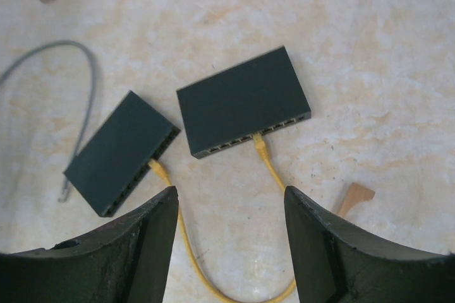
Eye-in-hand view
The wooden block seen at 359,194 is located 19.3cm from the end effector's fingertips.
